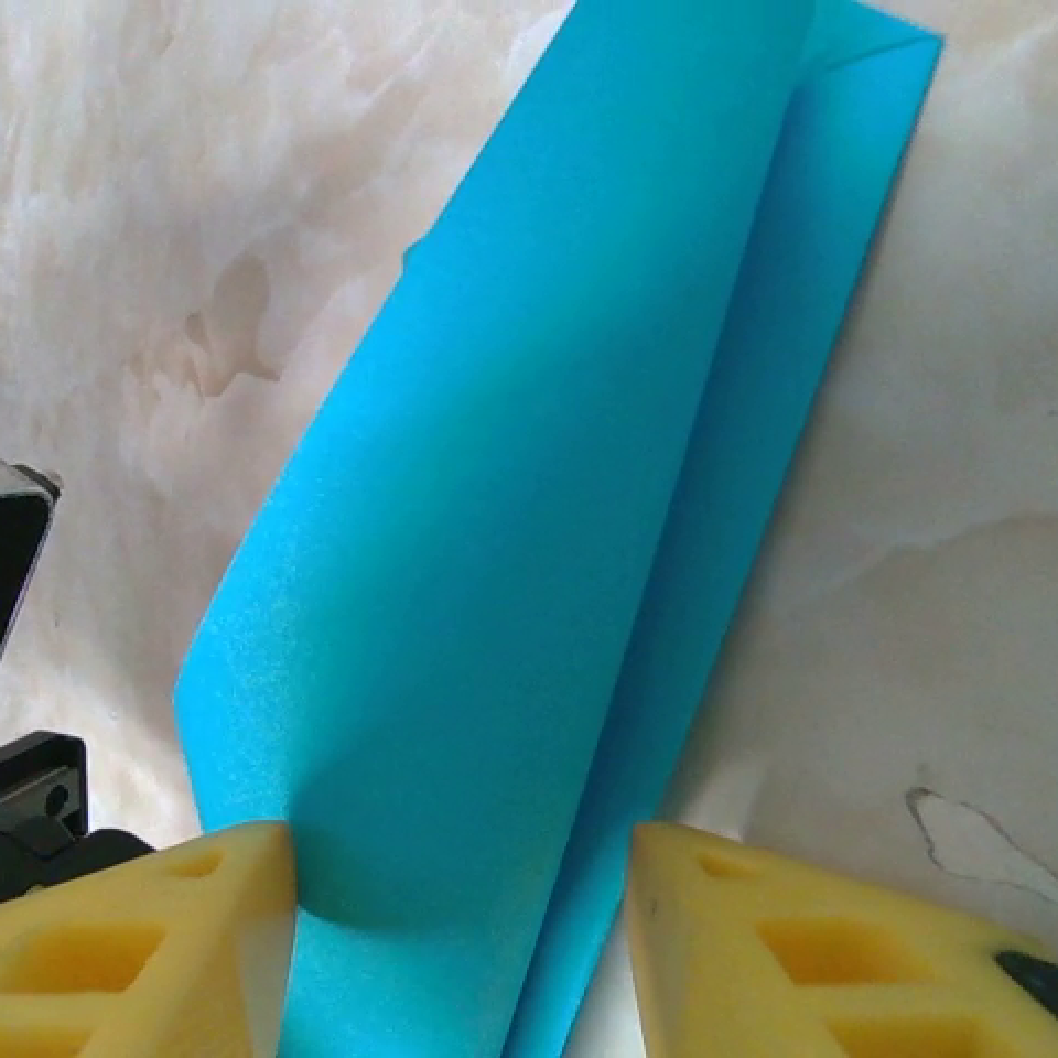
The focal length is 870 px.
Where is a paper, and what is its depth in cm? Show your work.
Location: (448, 666)
Opposite edges: (311, 428), (737, 596)
Apparent size = sqrt((737 - 311)^2 + (596 - 428)^2) = 458 px
Actual size ≈ 4.9 cm
Distance from the camera = focal length * actual size / apparent size = 870 * 4.9 / 458 = 9.3 cm
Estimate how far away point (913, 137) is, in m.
0.079
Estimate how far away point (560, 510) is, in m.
0.084
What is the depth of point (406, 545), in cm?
8.9
